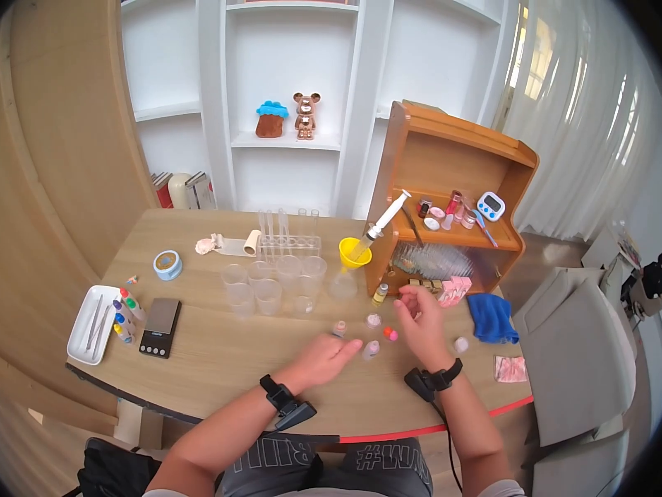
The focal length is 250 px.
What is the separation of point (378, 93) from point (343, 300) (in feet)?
3.378

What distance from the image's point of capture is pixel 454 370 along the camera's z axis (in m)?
0.351

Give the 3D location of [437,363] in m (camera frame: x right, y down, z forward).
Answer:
(0.177, 0.186, 0.359)

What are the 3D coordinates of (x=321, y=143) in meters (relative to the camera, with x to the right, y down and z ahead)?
(-0.046, -0.577, 1.312)

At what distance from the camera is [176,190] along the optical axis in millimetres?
1406

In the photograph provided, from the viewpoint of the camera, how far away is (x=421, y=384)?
0.381 meters

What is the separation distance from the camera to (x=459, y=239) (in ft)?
1.492

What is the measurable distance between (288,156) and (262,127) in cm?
22.3

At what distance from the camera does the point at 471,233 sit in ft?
1.581

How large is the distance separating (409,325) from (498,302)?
1.206ft

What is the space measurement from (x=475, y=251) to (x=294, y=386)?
0.552 m

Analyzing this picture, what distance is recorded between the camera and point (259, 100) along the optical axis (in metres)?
1.225

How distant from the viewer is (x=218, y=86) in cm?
97.2

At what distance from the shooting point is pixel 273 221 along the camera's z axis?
1.687 ft

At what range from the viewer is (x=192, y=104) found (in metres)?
1.015

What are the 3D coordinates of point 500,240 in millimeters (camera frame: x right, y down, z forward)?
(390, -18, 486)
